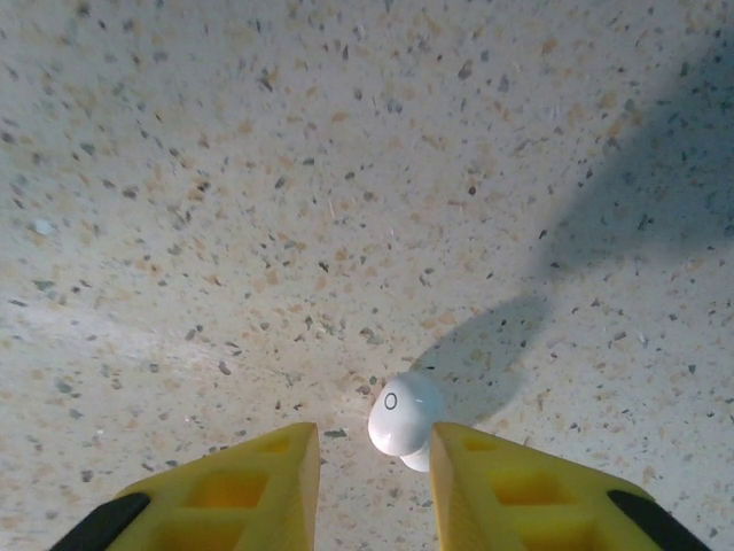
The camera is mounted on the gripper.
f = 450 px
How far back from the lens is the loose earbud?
That's 0.11 m.
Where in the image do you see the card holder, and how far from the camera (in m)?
I'd need a view that shows the card holder, and this one doesn't.
